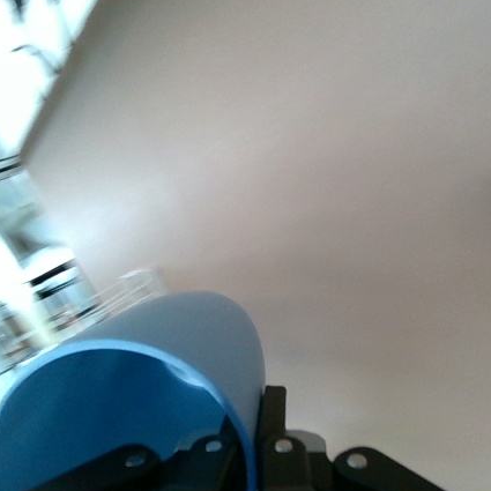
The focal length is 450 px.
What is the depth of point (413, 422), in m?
0.580
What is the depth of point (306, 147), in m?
0.475
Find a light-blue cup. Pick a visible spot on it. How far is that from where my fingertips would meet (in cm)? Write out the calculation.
Where the fingertips would meet: pixel (262, 413), depth ≈ 16.4 cm
Light-blue cup: pixel (154, 378), depth ≈ 20.5 cm
Forward = object depth − fingertip depth = 20.5 − 16.4 = 4.1 cm
Right of the fingertips ≈ -5.2 cm
Down from the fingertips ≈ -0.1 cm
Total distance = √(forward² + right² + down²) = √(4.1² + (-5.2)² + (-0.1)²) = 6.6 cm
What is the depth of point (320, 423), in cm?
76.2
